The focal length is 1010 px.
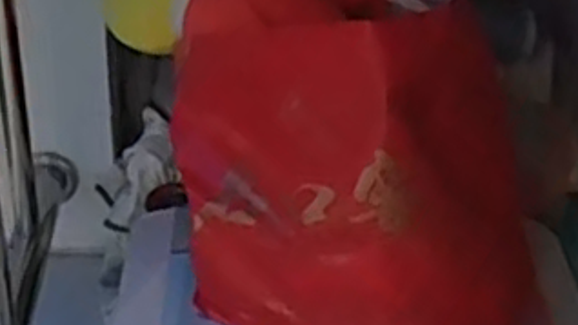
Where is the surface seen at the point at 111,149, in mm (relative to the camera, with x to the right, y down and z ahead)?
(-184, -13, 1071)

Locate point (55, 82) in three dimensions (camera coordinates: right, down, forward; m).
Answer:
(-0.234, -0.080, 1.034)

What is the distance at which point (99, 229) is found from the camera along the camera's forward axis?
42.30 inches

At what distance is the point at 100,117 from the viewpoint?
1055 millimetres

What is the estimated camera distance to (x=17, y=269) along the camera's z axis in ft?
3.117

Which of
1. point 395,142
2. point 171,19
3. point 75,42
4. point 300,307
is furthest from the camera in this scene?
point 75,42

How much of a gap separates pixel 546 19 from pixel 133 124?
0.451 m

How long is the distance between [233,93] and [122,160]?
32.8 centimetres

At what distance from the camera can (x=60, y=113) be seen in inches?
41.22

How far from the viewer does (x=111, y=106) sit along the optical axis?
106.1 cm

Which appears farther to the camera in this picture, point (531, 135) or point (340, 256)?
point (531, 135)

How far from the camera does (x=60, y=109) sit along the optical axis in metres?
1.046

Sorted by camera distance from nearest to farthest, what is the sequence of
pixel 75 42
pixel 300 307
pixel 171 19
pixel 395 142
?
pixel 395 142 < pixel 300 307 < pixel 171 19 < pixel 75 42

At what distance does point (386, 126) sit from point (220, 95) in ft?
0.517

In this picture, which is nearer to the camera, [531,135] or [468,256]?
[468,256]

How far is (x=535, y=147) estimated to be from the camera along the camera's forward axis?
1.066 meters

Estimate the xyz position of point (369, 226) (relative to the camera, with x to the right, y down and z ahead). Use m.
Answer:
(0.058, 0.046, 0.724)

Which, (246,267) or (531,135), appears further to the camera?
(531,135)

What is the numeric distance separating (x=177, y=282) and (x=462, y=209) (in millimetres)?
277

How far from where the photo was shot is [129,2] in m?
0.929

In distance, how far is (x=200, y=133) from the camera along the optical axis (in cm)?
80.3

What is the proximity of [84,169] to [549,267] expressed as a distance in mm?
483

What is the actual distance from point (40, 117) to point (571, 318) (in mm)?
558
